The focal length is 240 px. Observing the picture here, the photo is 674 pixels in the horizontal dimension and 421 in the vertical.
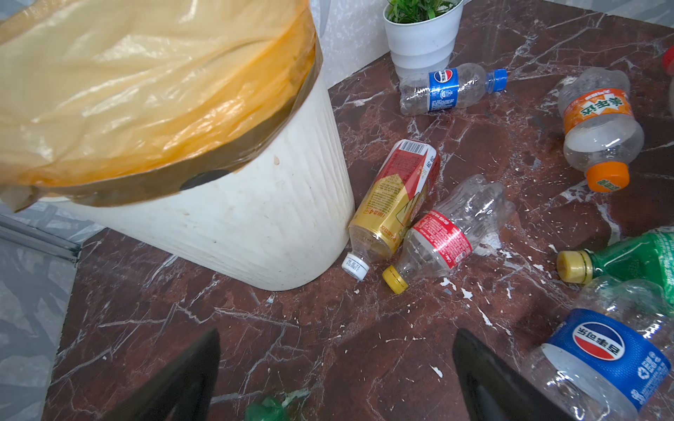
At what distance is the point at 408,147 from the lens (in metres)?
0.312

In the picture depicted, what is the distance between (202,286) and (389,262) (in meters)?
0.295

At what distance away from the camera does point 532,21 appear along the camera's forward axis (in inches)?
18.48

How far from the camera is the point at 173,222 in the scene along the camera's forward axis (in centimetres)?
15.9

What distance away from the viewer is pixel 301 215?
0.220 meters

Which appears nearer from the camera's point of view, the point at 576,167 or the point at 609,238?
the point at 609,238

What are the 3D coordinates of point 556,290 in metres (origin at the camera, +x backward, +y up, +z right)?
(-0.247, -0.079, 0.231)

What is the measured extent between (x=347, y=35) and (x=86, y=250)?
72.0 cm

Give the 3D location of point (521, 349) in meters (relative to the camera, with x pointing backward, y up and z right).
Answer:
(-0.231, -0.129, 0.182)

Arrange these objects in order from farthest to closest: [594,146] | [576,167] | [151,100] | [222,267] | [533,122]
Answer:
[533,122] > [576,167] > [594,146] > [222,267] > [151,100]

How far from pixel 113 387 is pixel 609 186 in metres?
0.669

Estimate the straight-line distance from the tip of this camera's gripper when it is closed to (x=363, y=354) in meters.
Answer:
0.203

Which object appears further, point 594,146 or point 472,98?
point 472,98

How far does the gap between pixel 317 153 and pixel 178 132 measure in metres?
0.110

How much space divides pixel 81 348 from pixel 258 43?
540 millimetres

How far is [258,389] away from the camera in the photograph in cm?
27.9

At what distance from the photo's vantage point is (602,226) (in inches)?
10.38

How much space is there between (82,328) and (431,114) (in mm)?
699

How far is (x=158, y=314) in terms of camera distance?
0.374m

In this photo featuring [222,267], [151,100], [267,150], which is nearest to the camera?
[151,100]

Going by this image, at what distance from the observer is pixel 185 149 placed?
0.118 meters

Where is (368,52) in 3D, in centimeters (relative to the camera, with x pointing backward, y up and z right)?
(-56.5, 35.1, 7.8)

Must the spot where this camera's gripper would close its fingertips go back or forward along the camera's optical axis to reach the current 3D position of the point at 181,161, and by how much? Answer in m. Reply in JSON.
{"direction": "forward", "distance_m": 0.026}

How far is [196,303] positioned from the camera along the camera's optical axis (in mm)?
364

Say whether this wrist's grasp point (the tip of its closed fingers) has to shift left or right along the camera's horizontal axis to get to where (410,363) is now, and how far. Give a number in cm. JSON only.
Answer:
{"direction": "right", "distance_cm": 8.1}

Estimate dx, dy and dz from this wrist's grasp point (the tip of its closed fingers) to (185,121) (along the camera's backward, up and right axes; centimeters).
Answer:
(-1.6, 9.0, -7.0)
